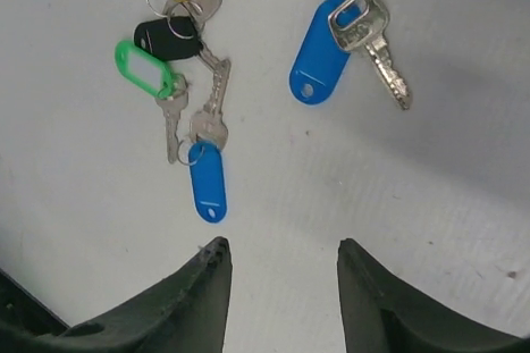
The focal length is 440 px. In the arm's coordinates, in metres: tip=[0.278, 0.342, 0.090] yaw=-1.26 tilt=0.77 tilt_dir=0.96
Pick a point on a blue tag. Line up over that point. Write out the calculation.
Blue tag: pixel (324, 48)
Going straight down, the gripper lands at: (364, 194)
Error right in the image ≈ -0.020 m
Error up in the image ≈ 0.065 m
Image right, in the arm's axes = (cos(yaw), sin(yaw)) = (cos(-1.26), sin(-1.26)) = (0.306, -0.952)
Image up, in the arm's axes = (-sin(yaw), cos(yaw)) = (0.952, 0.306)
Move = error right × image right + error up × image up = -0.020 × (0.306, -0.952) + 0.065 × (0.952, 0.306) = (0.056, 0.039) m
Goal = tip + move = (0.278, 0.342) + (0.056, 0.039) = (0.334, 0.381) m
Distance to move = √(0.056² + 0.039²) = 0.068 m
Lined up already (within 0.02 m)? 0.068 ≥ 0.02, so no
